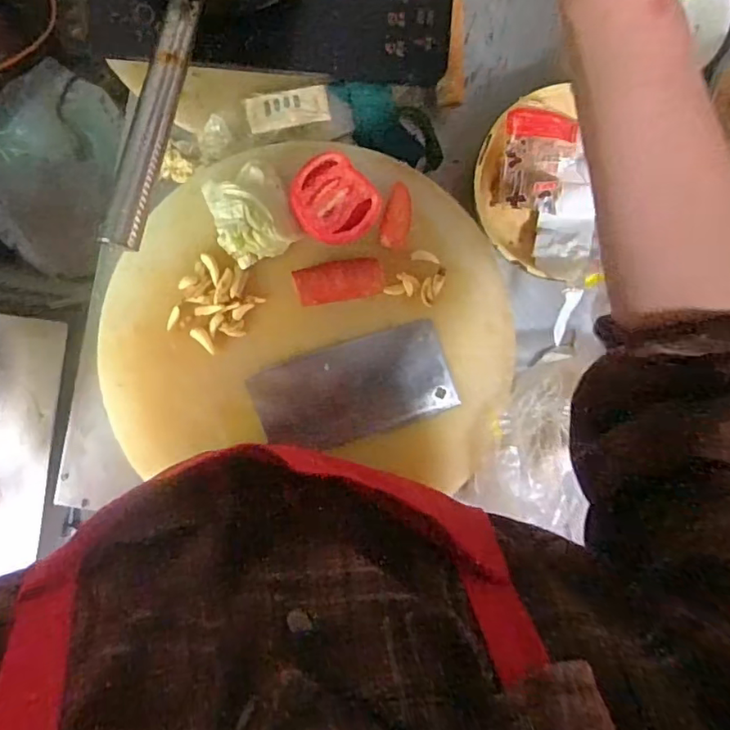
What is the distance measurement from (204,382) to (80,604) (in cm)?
33.3

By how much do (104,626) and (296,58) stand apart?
1.604 feet

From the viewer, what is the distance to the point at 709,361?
265mm

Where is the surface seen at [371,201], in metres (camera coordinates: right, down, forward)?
(0.004, -0.146, 0.470)

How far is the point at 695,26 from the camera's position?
57.0 centimetres

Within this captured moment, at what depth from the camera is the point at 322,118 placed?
519mm

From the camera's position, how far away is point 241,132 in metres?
0.508

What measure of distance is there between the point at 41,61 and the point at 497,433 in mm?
945

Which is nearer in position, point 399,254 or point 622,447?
point 622,447

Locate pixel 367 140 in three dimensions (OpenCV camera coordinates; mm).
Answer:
(1, -242, 560)

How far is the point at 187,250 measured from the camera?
0.499 m

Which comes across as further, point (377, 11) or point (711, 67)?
point (711, 67)

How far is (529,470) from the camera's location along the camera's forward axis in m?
0.593

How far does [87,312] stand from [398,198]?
1.142 ft

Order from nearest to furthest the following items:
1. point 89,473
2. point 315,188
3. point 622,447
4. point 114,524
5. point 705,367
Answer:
1. point 114,524
2. point 705,367
3. point 622,447
4. point 315,188
5. point 89,473

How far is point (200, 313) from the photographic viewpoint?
0.510 m

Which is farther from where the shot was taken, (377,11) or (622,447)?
(377,11)

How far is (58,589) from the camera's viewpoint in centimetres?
21.7

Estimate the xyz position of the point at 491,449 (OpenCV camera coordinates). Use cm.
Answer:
(12.1, 7.7, 59.1)

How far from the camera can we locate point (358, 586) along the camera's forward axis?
0.253 meters

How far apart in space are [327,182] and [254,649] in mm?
356

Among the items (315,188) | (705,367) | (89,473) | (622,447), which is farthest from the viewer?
(89,473)

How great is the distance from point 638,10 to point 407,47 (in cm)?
33.1
